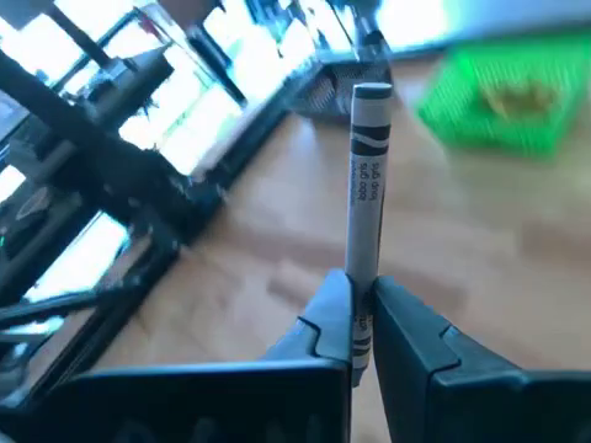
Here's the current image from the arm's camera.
How far is the grey crayon @ (x=365, y=185) from where the picture was taken?
86 millimetres
Tell me the distance from the viewpoint to the green bin @ (x=510, y=79).
420 millimetres
Depth to the point at (x=489, y=320), please.
305 millimetres
Depth reading at the point at (x=490, y=151)?
401 millimetres
